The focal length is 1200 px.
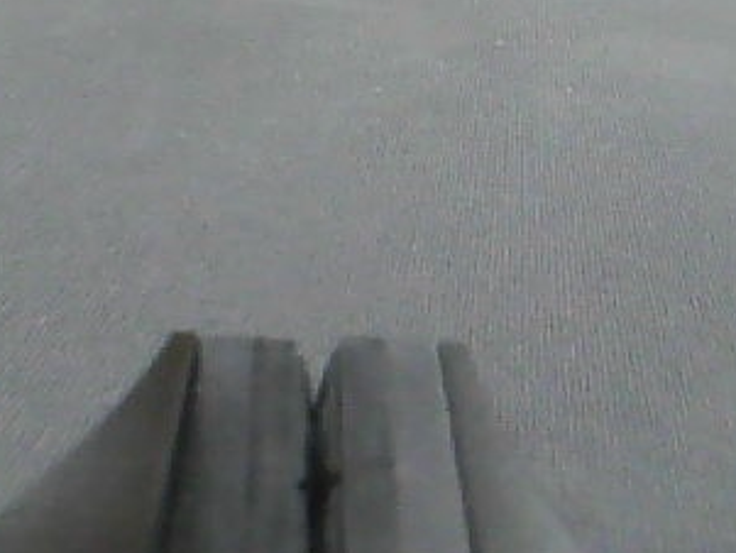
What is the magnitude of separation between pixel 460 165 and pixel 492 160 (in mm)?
17

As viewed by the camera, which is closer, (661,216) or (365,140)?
(661,216)

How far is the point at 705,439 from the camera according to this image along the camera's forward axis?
35.1cm

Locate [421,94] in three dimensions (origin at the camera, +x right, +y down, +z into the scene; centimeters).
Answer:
(2.6, -8.8, 57.7)

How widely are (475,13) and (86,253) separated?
371 millimetres

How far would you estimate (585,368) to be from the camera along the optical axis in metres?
0.38

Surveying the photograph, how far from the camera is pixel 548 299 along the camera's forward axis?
1.348ft

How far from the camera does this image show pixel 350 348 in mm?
112

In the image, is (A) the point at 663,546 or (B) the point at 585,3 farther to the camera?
(B) the point at 585,3

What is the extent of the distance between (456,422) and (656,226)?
382mm

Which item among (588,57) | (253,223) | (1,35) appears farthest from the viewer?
(588,57)

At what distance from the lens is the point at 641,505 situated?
1.054 ft

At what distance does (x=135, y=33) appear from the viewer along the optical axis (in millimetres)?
620

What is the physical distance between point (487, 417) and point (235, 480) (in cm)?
2.3

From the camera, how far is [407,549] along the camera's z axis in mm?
88

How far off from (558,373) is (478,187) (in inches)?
5.13

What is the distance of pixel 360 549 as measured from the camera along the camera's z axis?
0.09m

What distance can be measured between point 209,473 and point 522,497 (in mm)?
24

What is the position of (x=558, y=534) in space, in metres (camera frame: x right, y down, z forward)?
(0.014, 0.019, 0.092)

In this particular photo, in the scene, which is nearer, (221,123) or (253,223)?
(253,223)

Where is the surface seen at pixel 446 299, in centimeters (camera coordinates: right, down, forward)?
(2.6, 0.7, 40.4)

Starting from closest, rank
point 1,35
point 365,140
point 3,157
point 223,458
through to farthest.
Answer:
point 223,458
point 3,157
point 365,140
point 1,35

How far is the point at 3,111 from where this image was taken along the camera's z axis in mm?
511
